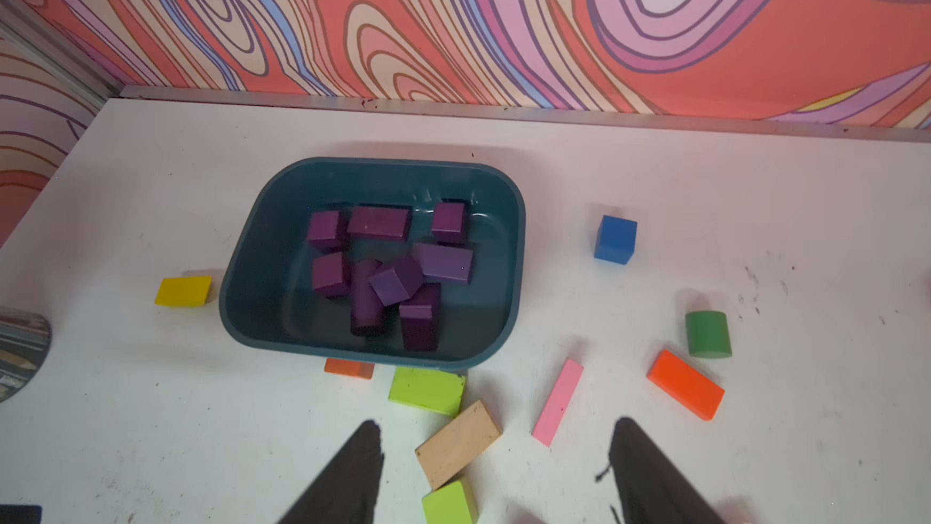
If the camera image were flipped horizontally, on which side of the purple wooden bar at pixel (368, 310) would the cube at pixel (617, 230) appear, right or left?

Left.

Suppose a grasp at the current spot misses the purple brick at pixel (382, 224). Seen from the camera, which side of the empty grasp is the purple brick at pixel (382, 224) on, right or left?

Left.

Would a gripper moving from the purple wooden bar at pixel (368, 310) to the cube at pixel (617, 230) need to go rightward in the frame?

Yes.

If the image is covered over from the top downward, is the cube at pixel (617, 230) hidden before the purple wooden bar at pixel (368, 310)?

Yes.

